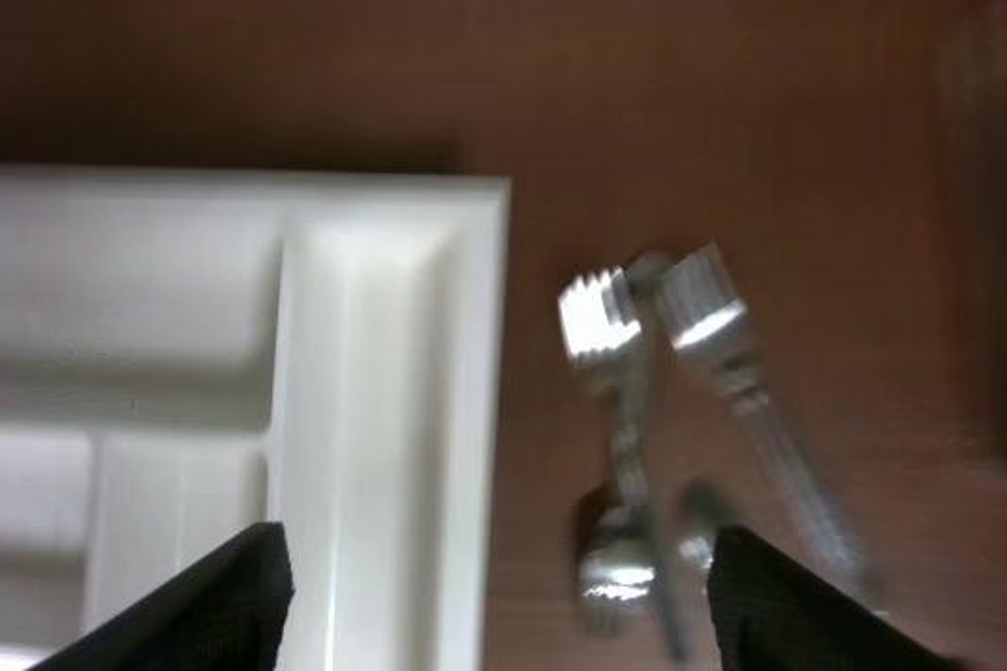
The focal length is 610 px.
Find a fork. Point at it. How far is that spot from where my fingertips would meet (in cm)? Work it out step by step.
Where the fingertips would meet: pixel (491, 554), depth: about 9.5 cm
Fork: pixel (705, 311), depth: about 30.5 cm
Forward = object depth - fingertip depth = 30.5 - 9.5 = 21.0 cm
Right of the fingertips: about 10.7 cm
Down from the fingertips: about -4.5 cm
Total distance = sqrt(forward^2 + right^2 + down^2) = sqrt(21.0^2 + 10.7^2 + (-4.5)^2) = 24.0 cm
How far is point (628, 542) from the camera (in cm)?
30.1
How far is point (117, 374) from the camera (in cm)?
32.4
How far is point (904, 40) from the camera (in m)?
0.307
